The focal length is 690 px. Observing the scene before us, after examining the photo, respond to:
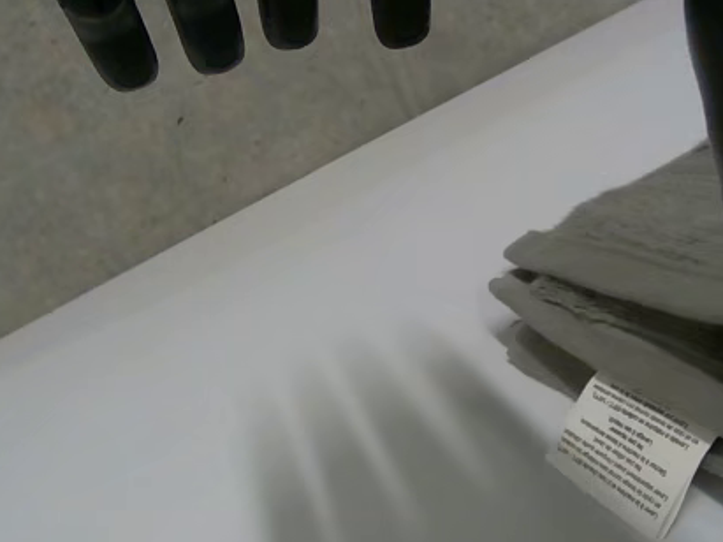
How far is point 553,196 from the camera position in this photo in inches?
15.14

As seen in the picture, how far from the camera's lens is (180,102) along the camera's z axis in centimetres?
64.3

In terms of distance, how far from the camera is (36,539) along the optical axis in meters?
0.320

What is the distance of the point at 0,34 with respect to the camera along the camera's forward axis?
594 mm

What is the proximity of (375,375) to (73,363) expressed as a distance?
0.965 ft

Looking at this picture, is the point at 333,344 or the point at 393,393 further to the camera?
the point at 333,344

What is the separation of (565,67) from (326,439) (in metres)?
0.468

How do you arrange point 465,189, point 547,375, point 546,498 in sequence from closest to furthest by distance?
point 546,498 < point 547,375 < point 465,189

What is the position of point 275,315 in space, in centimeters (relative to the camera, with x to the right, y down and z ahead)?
(-5.0, 2.6, 41.4)

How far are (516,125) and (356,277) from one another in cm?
21.1

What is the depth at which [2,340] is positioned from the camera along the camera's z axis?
0.654 metres

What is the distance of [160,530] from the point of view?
0.282 m

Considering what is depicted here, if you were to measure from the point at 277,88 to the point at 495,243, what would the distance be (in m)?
0.368

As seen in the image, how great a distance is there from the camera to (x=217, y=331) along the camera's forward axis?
43.7cm

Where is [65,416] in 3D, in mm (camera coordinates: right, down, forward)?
(-176, 87, 430)

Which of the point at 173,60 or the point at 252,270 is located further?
the point at 173,60

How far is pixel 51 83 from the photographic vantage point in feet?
2.013

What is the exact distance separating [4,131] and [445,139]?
0.379m

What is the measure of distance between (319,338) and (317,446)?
8.9 cm

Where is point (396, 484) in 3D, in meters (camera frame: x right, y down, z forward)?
(0.013, 0.074, 0.240)

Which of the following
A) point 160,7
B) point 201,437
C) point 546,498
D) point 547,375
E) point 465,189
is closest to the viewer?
point 546,498

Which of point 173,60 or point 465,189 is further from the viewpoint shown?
point 173,60

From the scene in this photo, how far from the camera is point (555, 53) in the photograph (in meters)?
0.682
